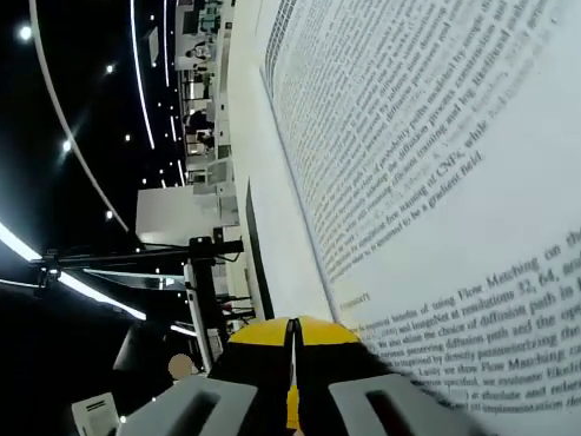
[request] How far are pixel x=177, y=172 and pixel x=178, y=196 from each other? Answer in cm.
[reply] 128.2 cm
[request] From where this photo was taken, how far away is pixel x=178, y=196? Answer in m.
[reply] 4.328 m
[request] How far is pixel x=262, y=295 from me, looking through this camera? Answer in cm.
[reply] 35.1 cm
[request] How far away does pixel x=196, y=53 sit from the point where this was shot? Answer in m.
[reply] 4.546 m
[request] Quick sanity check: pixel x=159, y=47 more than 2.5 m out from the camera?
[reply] yes
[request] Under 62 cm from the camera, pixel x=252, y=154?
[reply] yes
